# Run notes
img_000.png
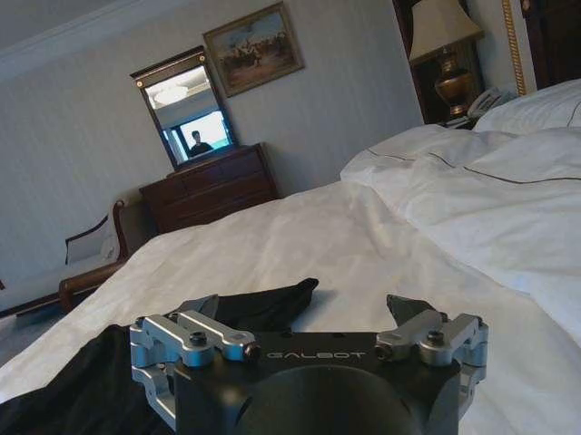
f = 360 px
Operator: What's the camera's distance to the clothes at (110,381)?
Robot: approximately 0.57 m
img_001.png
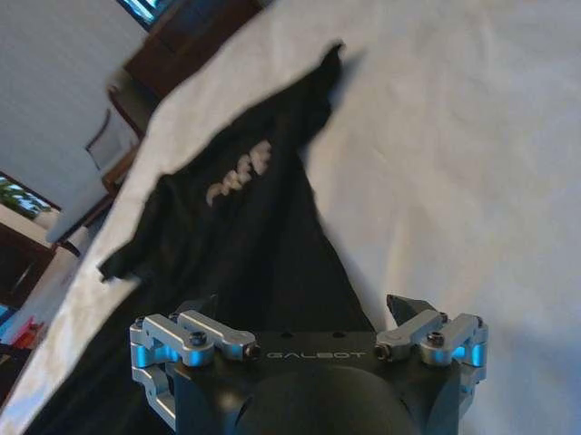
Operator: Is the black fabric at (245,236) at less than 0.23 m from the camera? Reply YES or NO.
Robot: NO
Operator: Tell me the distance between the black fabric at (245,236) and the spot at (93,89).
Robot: approximately 3.76 m
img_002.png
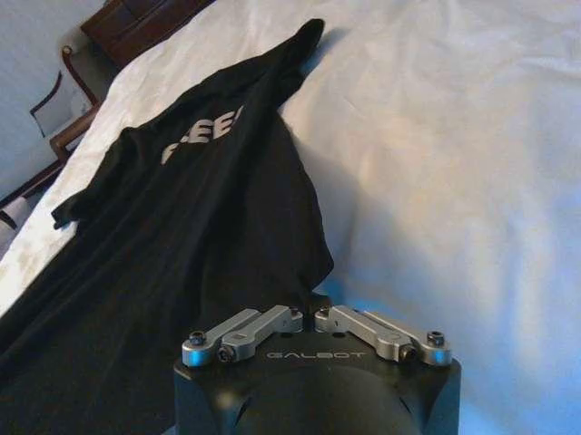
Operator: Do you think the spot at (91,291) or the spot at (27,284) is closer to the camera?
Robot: the spot at (91,291)
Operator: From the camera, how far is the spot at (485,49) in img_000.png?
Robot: approximately 2.14 m
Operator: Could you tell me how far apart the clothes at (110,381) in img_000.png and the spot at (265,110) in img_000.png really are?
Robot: approximately 3.19 m
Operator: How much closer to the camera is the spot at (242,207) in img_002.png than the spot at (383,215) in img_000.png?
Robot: 0.53 m
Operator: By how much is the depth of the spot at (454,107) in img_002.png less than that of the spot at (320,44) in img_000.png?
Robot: 3.01 m
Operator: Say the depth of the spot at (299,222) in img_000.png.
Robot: approximately 1.06 m
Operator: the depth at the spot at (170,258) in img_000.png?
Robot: approximately 1.21 m
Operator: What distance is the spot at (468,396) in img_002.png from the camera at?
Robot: approximately 0.19 m
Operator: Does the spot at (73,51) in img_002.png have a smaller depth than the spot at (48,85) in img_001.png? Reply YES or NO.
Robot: YES
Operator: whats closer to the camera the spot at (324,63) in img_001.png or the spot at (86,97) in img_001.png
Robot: the spot at (324,63) in img_001.png
